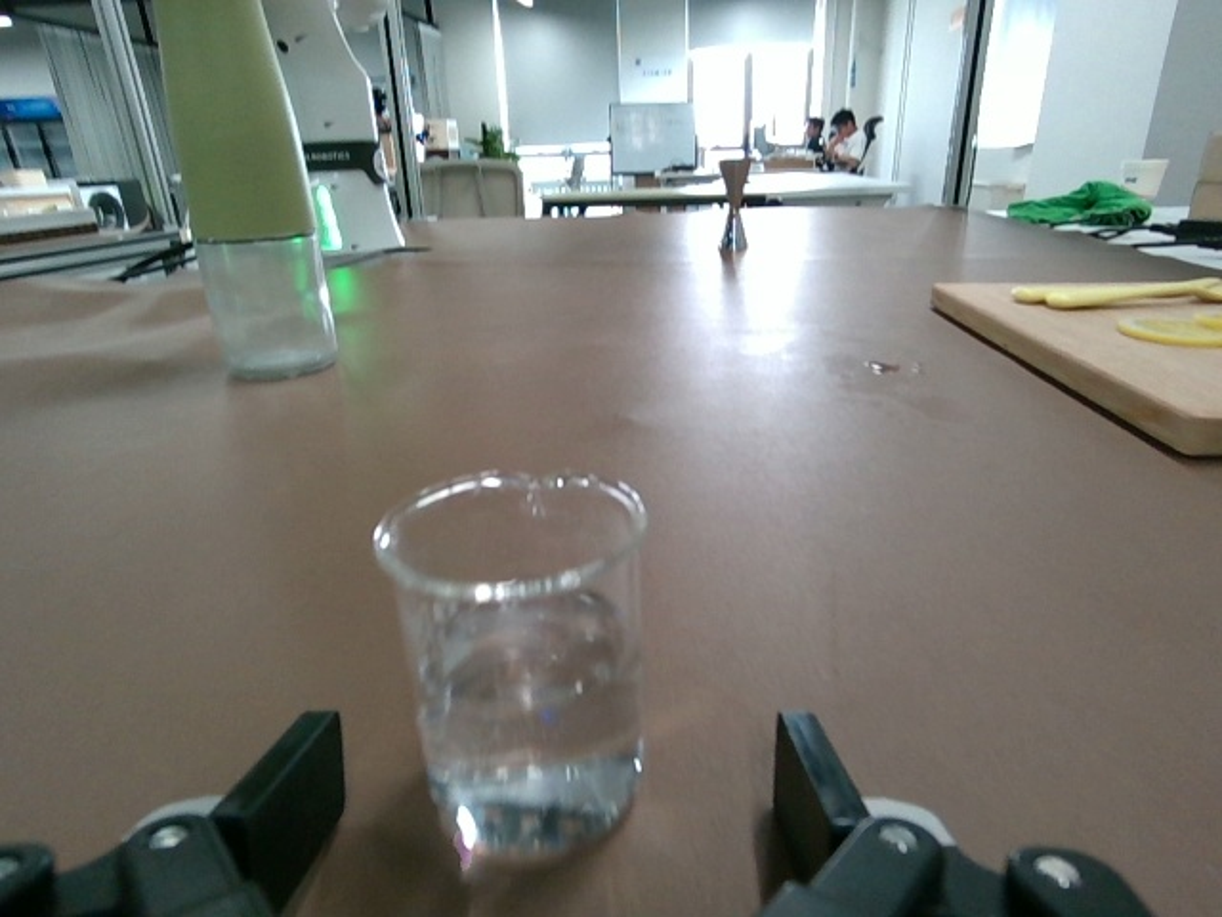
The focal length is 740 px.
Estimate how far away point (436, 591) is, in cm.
14.0
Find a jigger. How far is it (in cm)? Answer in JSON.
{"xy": [736, 170], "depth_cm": 88.0}
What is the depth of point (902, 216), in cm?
134.1
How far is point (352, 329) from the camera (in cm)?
57.9
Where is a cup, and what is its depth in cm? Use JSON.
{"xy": [510, 568], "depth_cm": 16.5}
